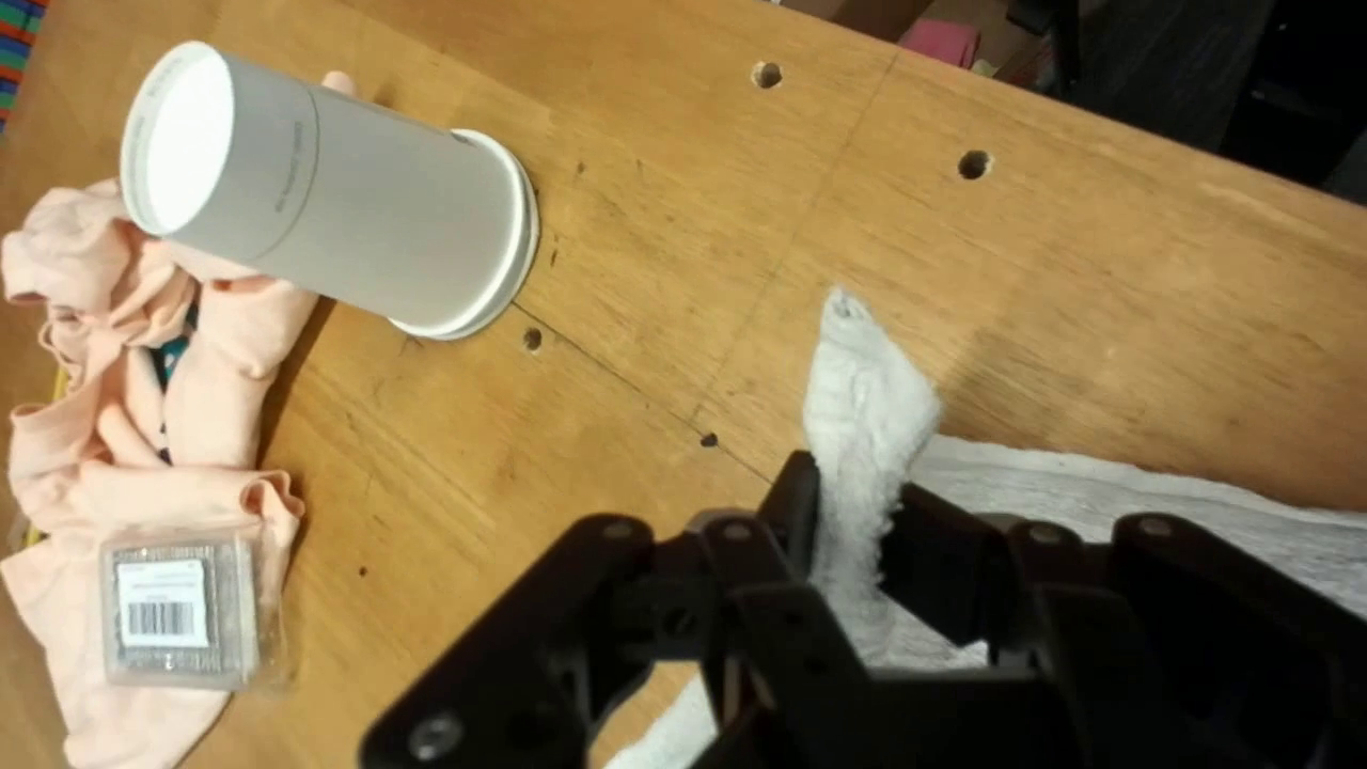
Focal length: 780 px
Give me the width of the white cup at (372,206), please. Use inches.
2.7 inches
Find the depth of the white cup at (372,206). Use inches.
10.9 inches
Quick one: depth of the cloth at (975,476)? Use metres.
0.226 metres
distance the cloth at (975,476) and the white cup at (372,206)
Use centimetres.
21.9 centimetres
